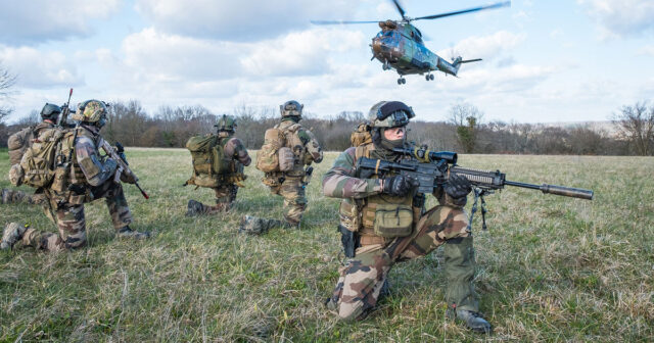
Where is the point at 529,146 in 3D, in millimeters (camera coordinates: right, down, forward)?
(30099, -3715, 60938)

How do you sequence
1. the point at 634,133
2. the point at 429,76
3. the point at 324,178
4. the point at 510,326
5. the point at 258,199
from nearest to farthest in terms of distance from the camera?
the point at 510,326 < the point at 324,178 < the point at 258,199 < the point at 429,76 < the point at 634,133

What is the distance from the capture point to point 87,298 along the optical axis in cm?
412

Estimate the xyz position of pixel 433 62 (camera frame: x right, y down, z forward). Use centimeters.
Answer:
(447, -456, 1720)

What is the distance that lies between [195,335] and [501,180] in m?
2.99

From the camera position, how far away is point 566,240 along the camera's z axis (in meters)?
6.04

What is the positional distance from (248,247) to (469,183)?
3229 millimetres

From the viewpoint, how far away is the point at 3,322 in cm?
355

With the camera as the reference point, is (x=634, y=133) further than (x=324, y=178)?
Yes

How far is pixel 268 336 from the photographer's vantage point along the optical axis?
3543 millimetres

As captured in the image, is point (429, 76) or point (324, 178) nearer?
point (324, 178)

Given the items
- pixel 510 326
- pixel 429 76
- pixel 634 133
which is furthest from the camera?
pixel 634 133

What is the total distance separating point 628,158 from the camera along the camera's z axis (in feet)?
91.8

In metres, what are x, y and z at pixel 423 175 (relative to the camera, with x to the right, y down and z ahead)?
(0.96, 0.04, 4.08)

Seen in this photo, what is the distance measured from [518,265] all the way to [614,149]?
58.1m

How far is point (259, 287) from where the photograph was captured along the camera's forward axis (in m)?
4.43

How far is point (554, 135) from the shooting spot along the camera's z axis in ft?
202

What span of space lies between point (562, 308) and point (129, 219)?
6.08 m

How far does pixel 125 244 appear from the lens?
5965 mm

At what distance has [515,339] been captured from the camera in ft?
11.3

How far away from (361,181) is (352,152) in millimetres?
514

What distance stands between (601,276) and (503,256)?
104 cm
